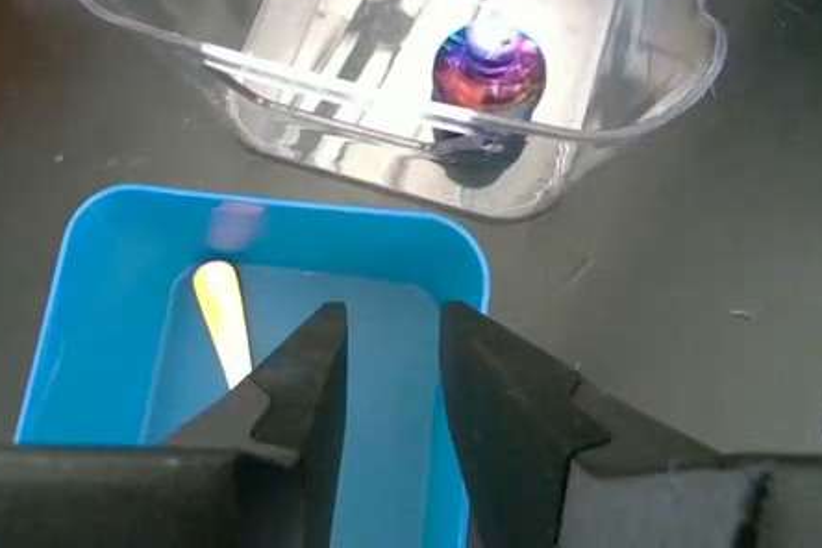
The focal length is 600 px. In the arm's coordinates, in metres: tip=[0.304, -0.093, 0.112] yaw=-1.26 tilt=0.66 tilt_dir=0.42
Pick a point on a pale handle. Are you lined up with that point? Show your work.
Pale handle: at (223, 317)
Going straight down, the gripper lands at: (389, 369)
Error right in the picture ≈ -0.065 m
Error up in the picture ≈ 0.020 m
Picture right, in the arm's axes = (cos(yaw), sin(yaw)) = (cos(-1.26), sin(-1.26)) = (0.306, -0.952)
Picture up, in the arm's axes = (-sin(yaw), cos(yaw)) = (0.952, 0.306)
Move = error right × picture right + error up × picture up = -0.065 × (0.306, -0.952) + 0.020 × (0.952, 0.306) = (-0.001, 0.068) m
New position = tip + move = (0.304, -0.093) + (-0.001, 0.068) = (0.303, -0.025) m
Distance to move = √((-0.001)² + 0.068²) = 0.068 m
Lined up (within 0.02 m)? 0.068 ≥ 0.02, so no
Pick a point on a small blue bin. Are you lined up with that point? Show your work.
Small blue bin: at (376, 367)
Going straight down, the gripper lands at: (389, 369)
Error right in the picture ≈ -0.005 m
Error up in the picture ≈ 0.001 m
Picture right, in the arm's axes = (cos(yaw), sin(yaw)) = (cos(-1.26), sin(-1.26)) = (0.306, -0.952)
Picture up, in the arm's axes = (-sin(yaw), cos(yaw)) = (0.952, 0.306)
Move = error right × picture right + error up × picture up = -0.005 × (0.306, -0.952) + 0.001 × (0.952, 0.306) = (-0.001, 0.005) m
New position = tip + move = (0.304, -0.093) + (-0.001, 0.005) = (0.303, -0.088) m
Distance to move = √((-0.001)² + 0.005²) = 0.005 m
Lined up (within 0.02 m)? 0.005 < 0.02, so yes
